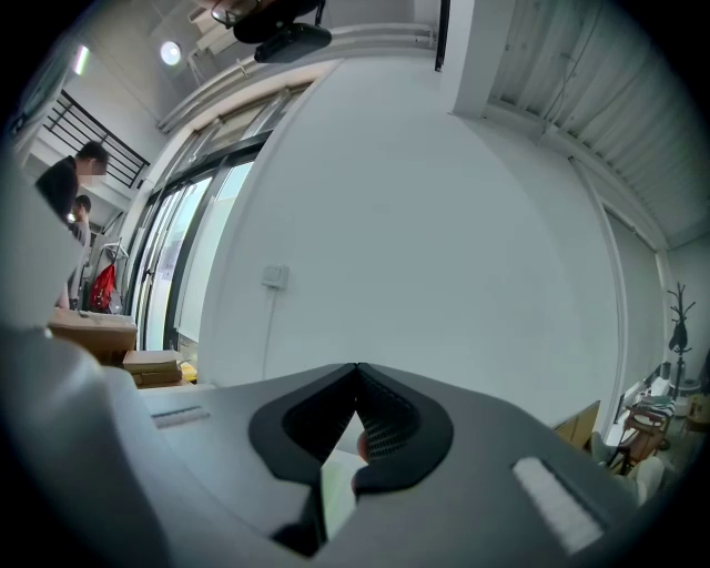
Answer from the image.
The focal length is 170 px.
> Checking: how far is the spot at (467, 221) from my camera right now?
~54.2 cm.
> Checking: how far is the spot at (321, 302) from my camera right now?
~55.2 cm.
> Checking: how far is the spot at (304, 144) from my camera right now?
~74.3 cm.
> Checking: how far is the spot at (363, 255) from my camera right now?
~56.6 cm.
> Checking: how far is the spot at (298, 350) from my camera right now?
~52.5 cm.
> Checking: how far is the spot at (450, 169) from my camera right now?
~59.9 cm.
> Estimate the distance from the camera to the spot at (505, 304).
~46.4 cm.
